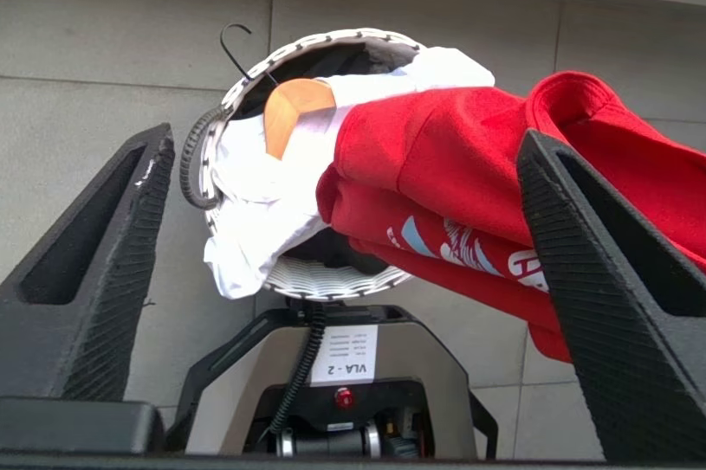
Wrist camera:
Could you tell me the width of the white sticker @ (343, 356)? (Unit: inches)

Roughly 3.8 inches.

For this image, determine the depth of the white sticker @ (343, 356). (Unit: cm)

Looks like 89.1 centimeters.

